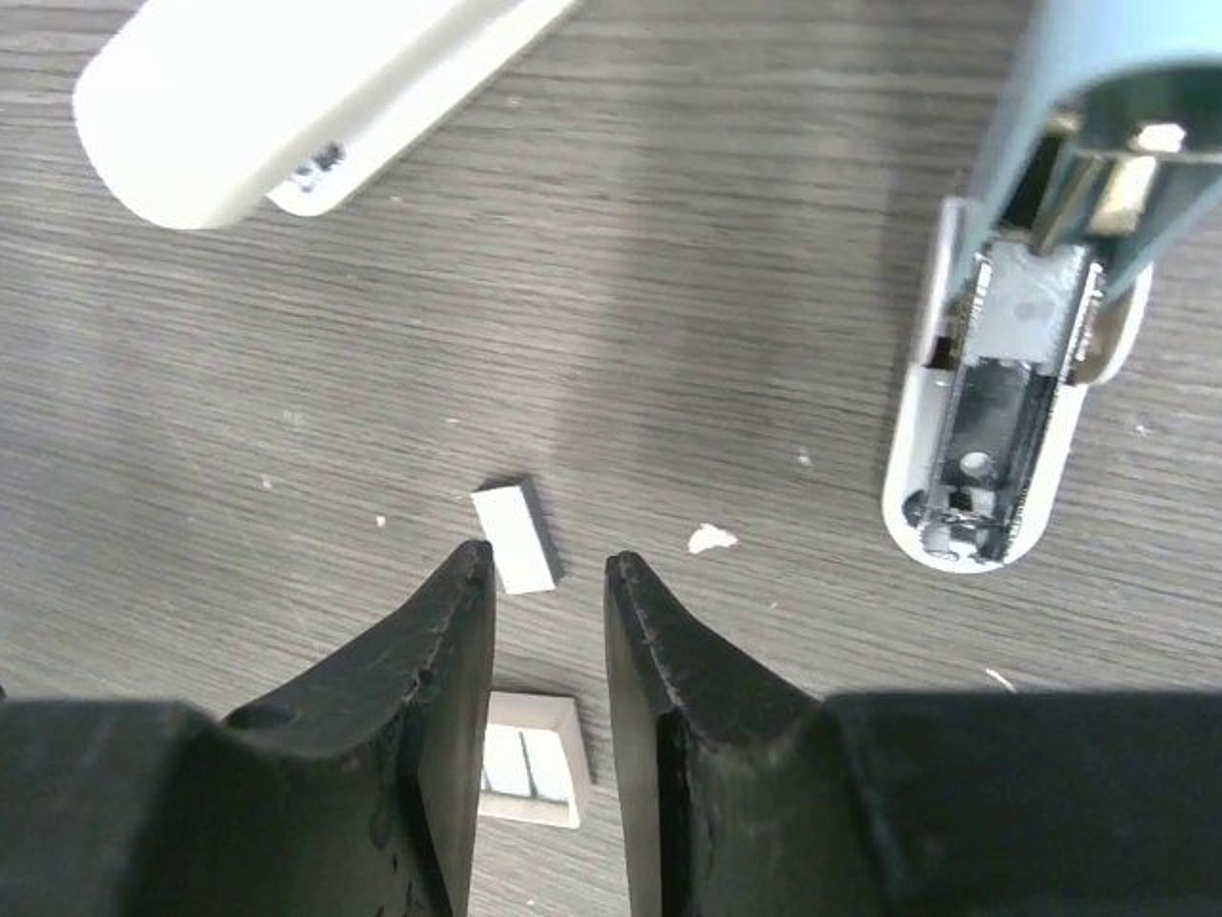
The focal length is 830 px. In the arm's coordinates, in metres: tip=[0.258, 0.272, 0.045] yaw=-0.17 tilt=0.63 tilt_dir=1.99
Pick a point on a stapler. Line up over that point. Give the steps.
Stapler: at (1165, 90)
Going straight down, the gripper lands at: (610, 498)
Offset right in the picture ≈ 0.072 m
Offset up in the picture ≈ 0.075 m
Picture right, in the arm's axes = (cos(yaw), sin(yaw)) = (cos(-0.17), sin(-0.17)) = (0.986, -0.169)
Picture up, in the arm's axes = (-sin(yaw), cos(yaw)) = (0.169, 0.986)
Move = offset right × picture right + offset up × picture up = 0.072 × (0.986, -0.169) + 0.075 × (0.169, 0.986) = (0.084, 0.062) m
New position = tip + move = (0.258, 0.272) + (0.084, 0.062) = (0.342, 0.334) m
Length of the move = √(0.084² + 0.062²) = 0.104 m
Already lined up (within 0.02 m)? 0.104 ≥ 0.02, so no
